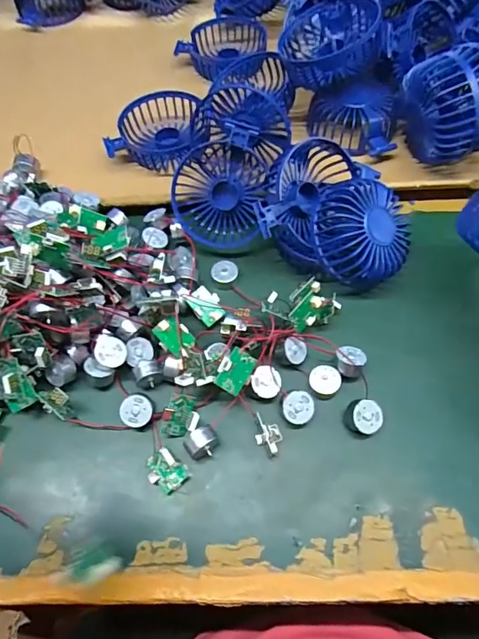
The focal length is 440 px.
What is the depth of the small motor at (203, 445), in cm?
30.9
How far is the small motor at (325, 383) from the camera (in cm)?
33.1
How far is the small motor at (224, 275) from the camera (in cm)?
38.6
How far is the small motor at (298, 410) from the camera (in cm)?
31.9
